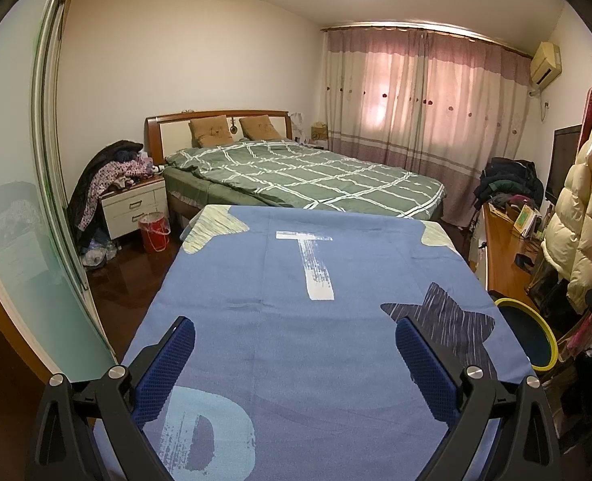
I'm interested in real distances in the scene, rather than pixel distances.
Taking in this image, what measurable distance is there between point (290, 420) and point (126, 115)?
2.449m

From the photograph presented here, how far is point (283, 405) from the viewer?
0.210 m

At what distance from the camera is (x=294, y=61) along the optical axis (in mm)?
2783

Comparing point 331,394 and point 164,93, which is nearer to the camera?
point 331,394

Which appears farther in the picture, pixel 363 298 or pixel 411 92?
pixel 411 92

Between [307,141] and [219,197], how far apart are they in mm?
2582

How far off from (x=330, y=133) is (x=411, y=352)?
12.460ft

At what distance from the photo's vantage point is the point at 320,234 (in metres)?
0.534

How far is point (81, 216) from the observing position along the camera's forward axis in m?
1.382

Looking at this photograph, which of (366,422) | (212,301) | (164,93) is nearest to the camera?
(366,422)

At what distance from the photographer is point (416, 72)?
2.352m

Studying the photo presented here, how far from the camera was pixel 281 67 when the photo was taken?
268.1cm

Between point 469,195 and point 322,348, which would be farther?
point 469,195

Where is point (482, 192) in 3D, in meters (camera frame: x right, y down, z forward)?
(1.885, -0.506, 1.947)

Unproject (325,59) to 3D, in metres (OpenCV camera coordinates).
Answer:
(0.457, -2.778, 3.043)

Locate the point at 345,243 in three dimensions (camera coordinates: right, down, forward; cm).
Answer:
(10.3, 0.5, 51.0)

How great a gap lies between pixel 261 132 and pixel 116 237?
1904mm

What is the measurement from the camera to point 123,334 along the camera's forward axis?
1042 millimetres

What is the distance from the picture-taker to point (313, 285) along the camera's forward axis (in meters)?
0.386

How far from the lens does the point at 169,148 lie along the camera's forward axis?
2029 mm

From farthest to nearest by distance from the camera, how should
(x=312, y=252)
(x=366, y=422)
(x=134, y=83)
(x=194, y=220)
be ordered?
1. (x=134, y=83)
2. (x=194, y=220)
3. (x=312, y=252)
4. (x=366, y=422)

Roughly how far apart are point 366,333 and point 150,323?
292 mm

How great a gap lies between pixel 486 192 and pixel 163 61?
336.6 cm
